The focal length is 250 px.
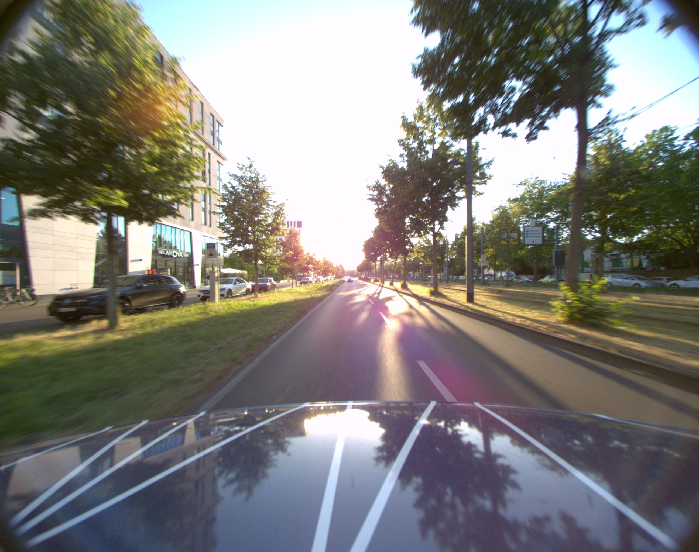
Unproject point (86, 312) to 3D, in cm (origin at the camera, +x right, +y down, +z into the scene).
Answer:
(-853, 110, 791)

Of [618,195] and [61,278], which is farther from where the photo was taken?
[61,278]

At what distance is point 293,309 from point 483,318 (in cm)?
762

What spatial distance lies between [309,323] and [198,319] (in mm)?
3881

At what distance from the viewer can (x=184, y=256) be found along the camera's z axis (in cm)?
2814

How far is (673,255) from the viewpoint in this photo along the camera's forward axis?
3358 centimetres

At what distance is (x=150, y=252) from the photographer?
23508 millimetres

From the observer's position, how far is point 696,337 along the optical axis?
5.74 m

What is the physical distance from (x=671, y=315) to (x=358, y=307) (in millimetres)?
11504

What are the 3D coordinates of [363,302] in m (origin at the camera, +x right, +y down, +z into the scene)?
(0.75, 1.42, 15.07)

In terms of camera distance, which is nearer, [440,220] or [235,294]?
[235,294]

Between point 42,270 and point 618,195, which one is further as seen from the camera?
point 42,270

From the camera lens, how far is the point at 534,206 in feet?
106

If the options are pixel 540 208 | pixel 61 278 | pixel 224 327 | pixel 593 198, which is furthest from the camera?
pixel 540 208

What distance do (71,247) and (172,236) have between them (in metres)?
9.94

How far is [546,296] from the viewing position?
50.6 feet

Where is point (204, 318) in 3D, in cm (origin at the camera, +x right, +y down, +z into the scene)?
(-527, 142, 886)

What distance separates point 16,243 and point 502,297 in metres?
28.9

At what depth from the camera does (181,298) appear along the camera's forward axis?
11954 mm

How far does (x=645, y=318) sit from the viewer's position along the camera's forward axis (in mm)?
7965

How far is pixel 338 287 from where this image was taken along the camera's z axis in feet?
113

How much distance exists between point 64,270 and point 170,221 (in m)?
16.4

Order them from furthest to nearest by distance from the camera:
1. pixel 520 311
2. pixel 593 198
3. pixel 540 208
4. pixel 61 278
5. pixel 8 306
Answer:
pixel 540 208
pixel 61 278
pixel 593 198
pixel 8 306
pixel 520 311
